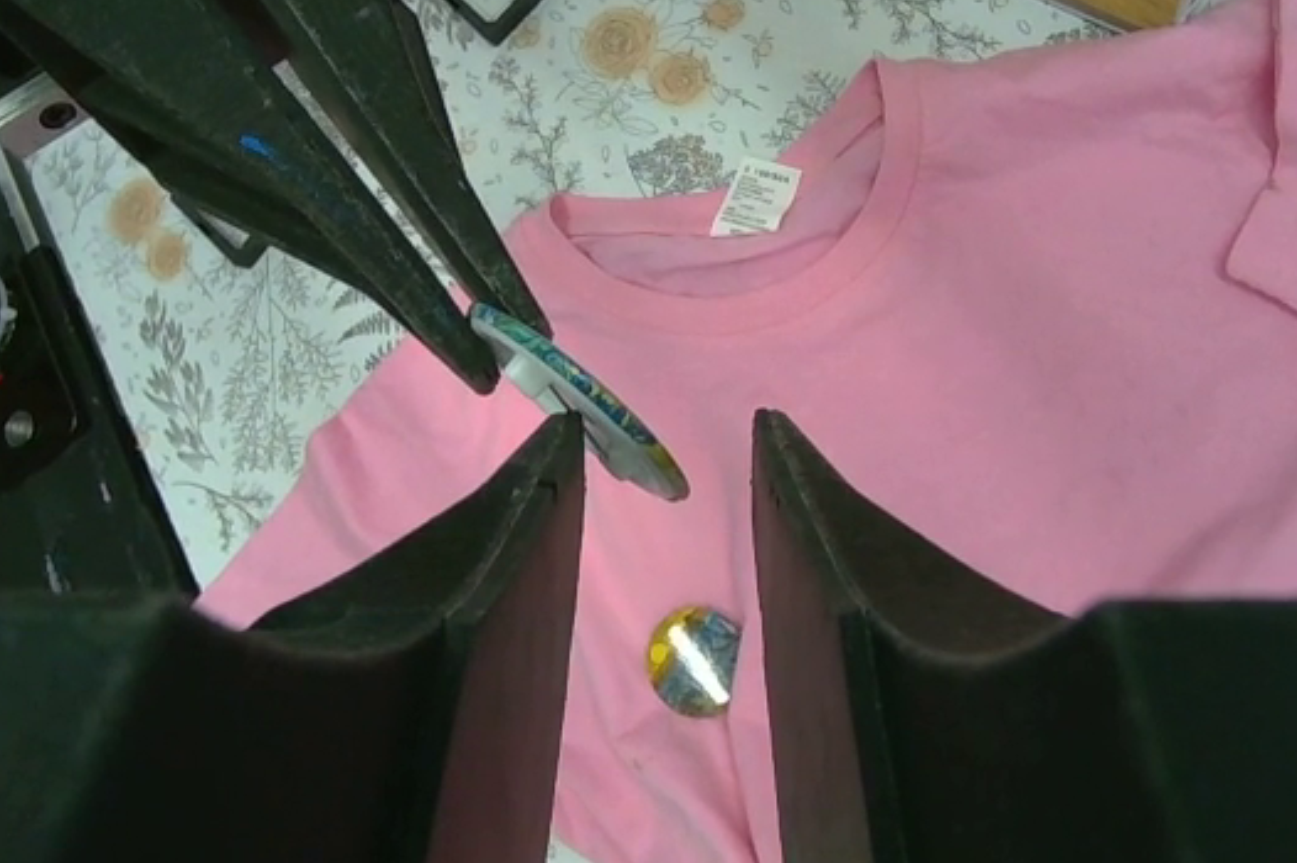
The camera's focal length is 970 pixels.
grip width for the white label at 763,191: 2.8 centimeters
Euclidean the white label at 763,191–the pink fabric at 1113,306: 15.5 centimeters
